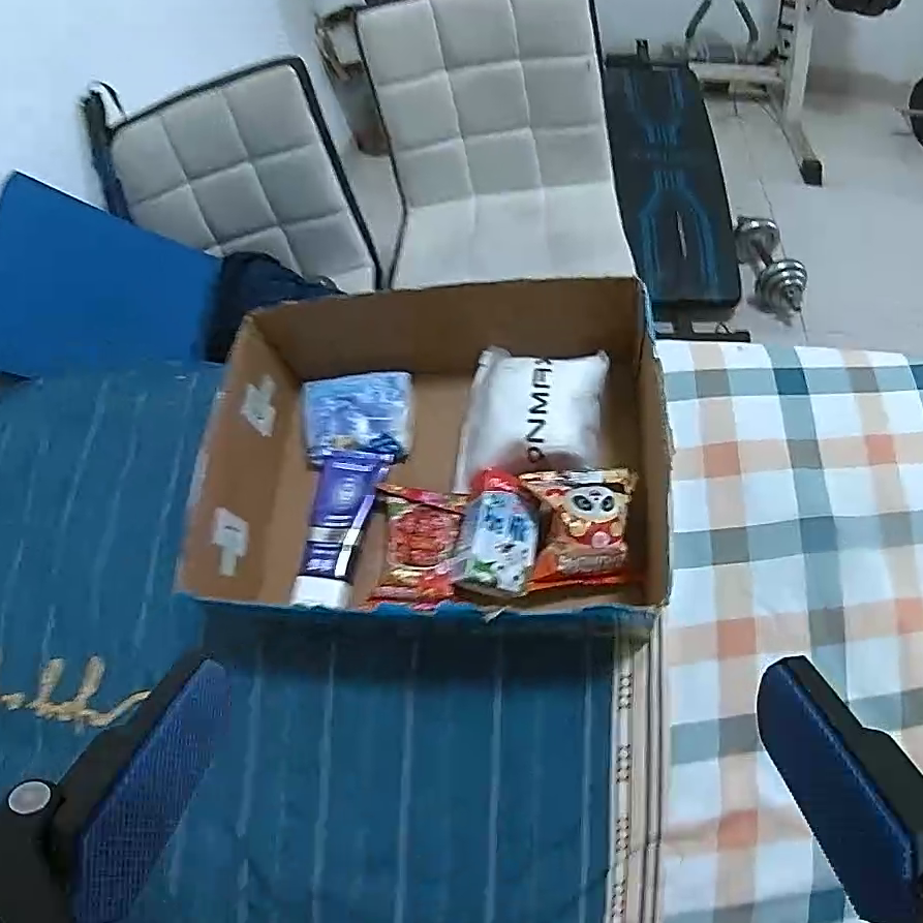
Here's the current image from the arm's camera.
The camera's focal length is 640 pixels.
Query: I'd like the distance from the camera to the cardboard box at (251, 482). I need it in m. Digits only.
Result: 0.54
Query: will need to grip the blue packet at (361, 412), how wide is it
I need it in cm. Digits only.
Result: 7
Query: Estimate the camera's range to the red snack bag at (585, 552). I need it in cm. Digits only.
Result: 45
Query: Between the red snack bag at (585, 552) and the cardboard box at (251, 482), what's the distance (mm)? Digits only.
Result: 296
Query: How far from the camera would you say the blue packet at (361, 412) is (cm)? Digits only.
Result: 56
